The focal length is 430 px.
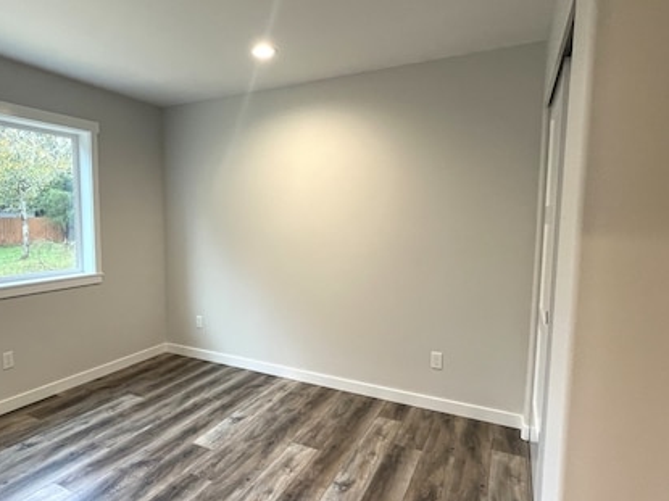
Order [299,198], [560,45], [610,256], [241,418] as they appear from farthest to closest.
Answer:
[299,198] > [241,418] > [560,45] > [610,256]

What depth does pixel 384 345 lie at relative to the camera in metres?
3.32

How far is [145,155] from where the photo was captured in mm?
3847

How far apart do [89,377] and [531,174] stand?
367cm

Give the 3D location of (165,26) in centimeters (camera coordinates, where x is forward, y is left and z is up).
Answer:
(229, 96, 125)

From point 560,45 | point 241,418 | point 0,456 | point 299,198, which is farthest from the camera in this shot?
point 299,198

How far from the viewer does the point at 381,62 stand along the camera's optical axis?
3039 mm

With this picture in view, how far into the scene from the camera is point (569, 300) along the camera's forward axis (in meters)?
1.15

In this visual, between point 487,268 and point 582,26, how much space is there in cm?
194

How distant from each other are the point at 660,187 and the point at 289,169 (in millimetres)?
2753

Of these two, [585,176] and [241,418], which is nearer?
[585,176]

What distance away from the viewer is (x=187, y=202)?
3.96m

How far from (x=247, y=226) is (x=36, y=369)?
2013 millimetres

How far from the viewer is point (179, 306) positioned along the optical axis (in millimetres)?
4119

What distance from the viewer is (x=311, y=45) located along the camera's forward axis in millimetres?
2677

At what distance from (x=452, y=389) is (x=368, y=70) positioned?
2.38 metres

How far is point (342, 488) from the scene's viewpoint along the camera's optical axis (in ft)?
7.22

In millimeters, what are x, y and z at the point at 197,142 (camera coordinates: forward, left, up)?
(3857, 1308, 1011)

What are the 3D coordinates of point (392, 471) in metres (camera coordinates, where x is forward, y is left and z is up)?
(2.39, -0.30, -1.22)

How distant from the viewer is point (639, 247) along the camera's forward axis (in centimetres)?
107

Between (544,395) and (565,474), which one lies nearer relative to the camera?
(565,474)

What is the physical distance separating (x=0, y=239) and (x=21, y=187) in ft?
1.41

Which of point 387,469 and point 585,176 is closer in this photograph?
point 585,176
